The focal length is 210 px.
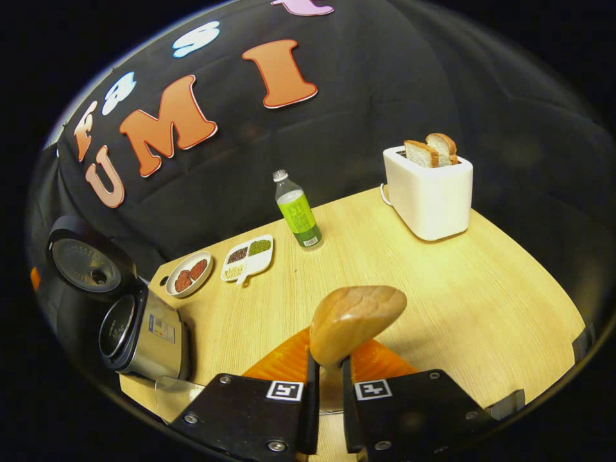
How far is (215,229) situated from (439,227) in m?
0.720

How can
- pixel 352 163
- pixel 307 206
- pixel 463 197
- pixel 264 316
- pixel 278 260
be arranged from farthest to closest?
pixel 352 163 → pixel 278 260 → pixel 307 206 → pixel 264 316 → pixel 463 197

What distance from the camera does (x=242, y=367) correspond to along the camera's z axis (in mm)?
259

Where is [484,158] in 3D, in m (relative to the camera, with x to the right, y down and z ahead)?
(0.610, -0.302, 0.473)

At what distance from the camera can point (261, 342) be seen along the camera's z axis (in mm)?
297

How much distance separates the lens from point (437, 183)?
0.270 metres

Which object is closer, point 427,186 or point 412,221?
point 427,186

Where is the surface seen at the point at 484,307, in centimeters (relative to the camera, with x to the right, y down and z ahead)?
(24.8, 12.4, 19.0)

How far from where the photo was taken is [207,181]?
612 millimetres

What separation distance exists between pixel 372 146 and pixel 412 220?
351mm

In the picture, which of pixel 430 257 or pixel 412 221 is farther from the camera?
pixel 412 221

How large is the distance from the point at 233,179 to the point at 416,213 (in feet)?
1.796

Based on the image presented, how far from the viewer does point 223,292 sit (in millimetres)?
461

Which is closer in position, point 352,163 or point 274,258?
point 274,258

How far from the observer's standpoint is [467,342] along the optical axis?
0.164 metres

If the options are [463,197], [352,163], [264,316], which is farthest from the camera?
[352,163]

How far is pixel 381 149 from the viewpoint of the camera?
0.578 meters

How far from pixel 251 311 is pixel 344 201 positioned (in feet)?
1.471

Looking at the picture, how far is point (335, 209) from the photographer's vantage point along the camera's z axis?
60.5 cm

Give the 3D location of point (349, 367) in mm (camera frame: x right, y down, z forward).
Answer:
(20, 82, 84)

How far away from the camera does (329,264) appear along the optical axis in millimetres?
413

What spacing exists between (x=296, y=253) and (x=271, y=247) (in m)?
0.077

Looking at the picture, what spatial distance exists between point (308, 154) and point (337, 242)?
326 mm
